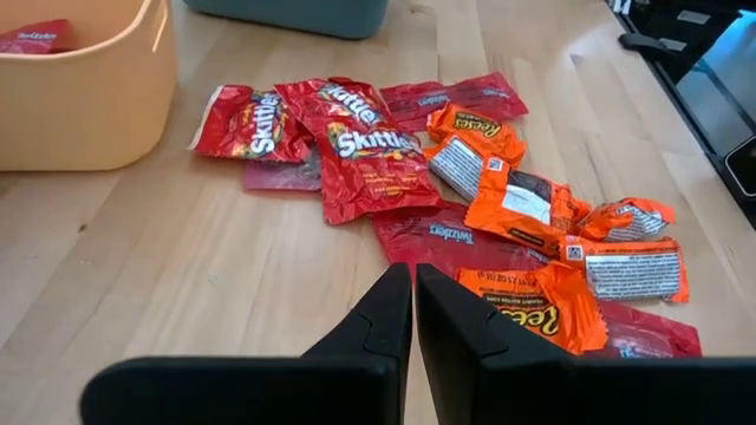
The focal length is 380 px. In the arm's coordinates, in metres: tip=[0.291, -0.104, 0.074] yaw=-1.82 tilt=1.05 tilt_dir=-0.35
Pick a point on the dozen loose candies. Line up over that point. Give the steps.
Dozen loose candies: pixel (366, 150)
Going straight down, the gripper lands at: (372, 374)
Offset right in the image ≈ -0.009 m
Offset up in the image ≈ 0.121 m
Image right, in the arm's axes = (cos(yaw), sin(yaw)) = (cos(-1.82), sin(-1.82)) = (-0.247, -0.969)
Image up, in the arm's axes = (-sin(yaw), cos(yaw)) = (0.969, -0.247)
Move = offset right × image right + offset up × image up = -0.009 × (-0.247, -0.969) + 0.121 × (0.969, -0.247) = (0.119, -0.021) m
Goal = tip + move = (0.291, -0.104) + (0.119, -0.021) = (0.410, -0.125) m
Length of the move = √(0.119² + (-0.021)²) = 0.121 m
Lined up to begin with (within 0.02 m)? 0.121 ≥ 0.02, so no
